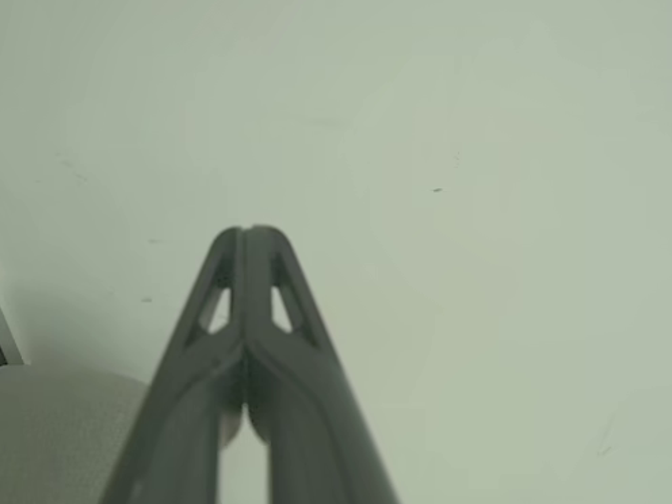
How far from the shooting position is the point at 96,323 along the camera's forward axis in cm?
75.7

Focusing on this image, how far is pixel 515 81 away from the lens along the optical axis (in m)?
0.555

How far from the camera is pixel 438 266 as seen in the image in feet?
2.147

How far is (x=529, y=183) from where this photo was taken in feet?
1.981

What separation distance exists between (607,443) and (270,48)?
581 mm

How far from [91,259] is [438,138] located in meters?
0.395

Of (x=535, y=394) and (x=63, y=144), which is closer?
(x=63, y=144)

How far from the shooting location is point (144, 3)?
556mm

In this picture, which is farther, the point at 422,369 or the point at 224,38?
the point at 422,369

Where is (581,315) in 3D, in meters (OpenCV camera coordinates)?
(0.241, 0.061, 0.686)

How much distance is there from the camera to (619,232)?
2.063ft

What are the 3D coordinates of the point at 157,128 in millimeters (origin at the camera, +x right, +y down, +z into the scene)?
(-173, -123, 623)

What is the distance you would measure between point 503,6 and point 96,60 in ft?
1.167

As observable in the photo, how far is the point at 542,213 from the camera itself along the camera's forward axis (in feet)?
2.035

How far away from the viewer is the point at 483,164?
0.597 m

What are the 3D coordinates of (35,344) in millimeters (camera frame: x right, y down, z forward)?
(-366, 115, 768)

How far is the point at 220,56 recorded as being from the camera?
589 mm

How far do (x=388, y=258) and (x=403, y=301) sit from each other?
53mm

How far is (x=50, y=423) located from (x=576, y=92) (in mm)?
584

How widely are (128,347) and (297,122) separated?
0.356m
